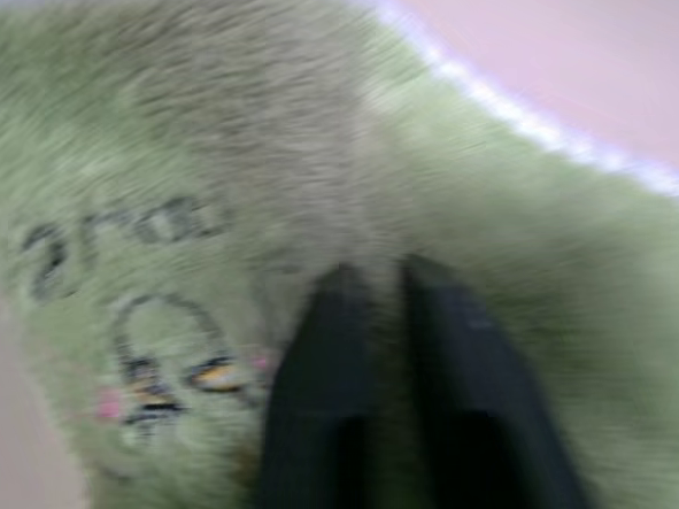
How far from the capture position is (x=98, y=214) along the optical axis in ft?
0.301

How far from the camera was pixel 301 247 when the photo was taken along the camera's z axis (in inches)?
3.76

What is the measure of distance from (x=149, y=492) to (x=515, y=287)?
79 mm

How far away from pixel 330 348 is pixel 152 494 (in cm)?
3.9

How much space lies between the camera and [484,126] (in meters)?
0.113

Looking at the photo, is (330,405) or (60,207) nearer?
(330,405)

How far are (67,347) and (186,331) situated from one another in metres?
0.023

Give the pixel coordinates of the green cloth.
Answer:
(202, 148)

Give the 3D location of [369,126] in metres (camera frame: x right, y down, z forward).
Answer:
(0.007, -0.030, 0.108)

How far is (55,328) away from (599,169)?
12.2cm

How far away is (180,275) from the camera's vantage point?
91 millimetres

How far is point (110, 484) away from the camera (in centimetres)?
7.5

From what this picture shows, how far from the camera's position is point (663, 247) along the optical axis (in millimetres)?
97

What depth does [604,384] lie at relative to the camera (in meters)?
0.086

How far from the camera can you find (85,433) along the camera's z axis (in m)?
0.079

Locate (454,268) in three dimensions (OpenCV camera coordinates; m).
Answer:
(0.025, 0.003, 0.097)

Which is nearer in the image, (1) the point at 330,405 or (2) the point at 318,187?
(1) the point at 330,405
